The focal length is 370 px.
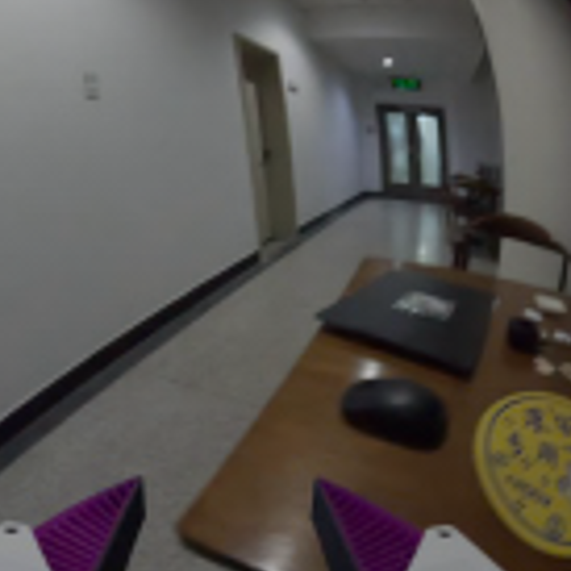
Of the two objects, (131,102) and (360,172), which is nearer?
(131,102)

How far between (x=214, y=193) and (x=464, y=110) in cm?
577.7

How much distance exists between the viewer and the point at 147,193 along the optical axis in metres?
1.963

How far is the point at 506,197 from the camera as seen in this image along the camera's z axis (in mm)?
1676

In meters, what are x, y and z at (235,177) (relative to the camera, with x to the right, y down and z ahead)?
(-0.366, -0.872, 2.802)

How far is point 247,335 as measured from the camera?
2.096m

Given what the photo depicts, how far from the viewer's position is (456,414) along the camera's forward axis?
332 millimetres

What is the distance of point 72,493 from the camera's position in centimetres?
98.6

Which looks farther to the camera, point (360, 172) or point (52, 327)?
point (360, 172)

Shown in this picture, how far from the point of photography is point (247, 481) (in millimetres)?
263

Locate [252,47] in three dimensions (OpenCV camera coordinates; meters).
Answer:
(-0.185, -2.190, 2.772)

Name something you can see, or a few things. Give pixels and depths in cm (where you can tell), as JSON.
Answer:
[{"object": "grey floor", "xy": [156, 368], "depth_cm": 179.3}, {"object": "brown wooden table", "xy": [281, 498], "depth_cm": 24.7}, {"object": "round yellow patterned mat", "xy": [552, 468]}, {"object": "dark mouse", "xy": [393, 410], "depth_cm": 30.4}, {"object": "dark laptop-like slab", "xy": [423, 318], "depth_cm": 50.4}]

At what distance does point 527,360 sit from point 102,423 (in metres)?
1.580

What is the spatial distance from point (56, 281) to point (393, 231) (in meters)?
3.970

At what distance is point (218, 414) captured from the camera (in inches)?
56.78

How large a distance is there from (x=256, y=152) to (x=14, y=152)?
2405 millimetres

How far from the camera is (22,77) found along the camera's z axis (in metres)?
1.067

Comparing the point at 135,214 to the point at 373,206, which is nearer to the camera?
the point at 135,214
